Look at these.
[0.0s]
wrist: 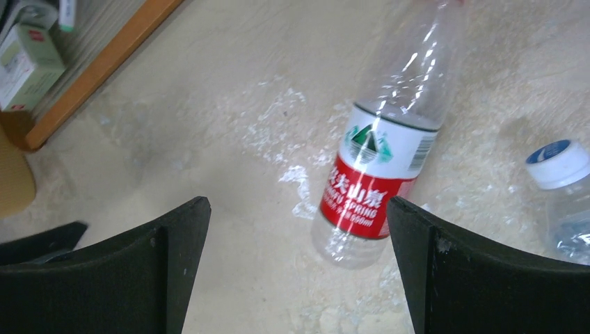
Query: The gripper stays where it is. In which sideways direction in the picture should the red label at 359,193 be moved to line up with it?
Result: Left.
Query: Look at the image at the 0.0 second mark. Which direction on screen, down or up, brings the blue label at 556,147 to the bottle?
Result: Down.
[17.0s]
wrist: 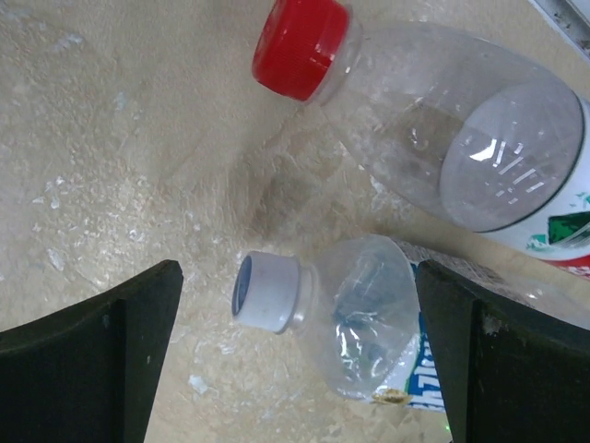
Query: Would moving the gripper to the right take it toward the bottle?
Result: Yes.
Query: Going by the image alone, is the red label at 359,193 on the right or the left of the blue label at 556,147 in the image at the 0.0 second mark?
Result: Left.
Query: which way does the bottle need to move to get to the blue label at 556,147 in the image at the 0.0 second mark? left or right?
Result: Right.
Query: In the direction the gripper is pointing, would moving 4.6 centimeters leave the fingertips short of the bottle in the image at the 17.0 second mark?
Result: No.
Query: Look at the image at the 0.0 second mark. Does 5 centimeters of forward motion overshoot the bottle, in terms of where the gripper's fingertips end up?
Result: Yes.
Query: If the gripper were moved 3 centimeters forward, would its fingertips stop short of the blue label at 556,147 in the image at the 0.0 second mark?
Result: Yes.
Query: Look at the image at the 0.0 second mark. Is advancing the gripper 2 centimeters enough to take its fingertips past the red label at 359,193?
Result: No.
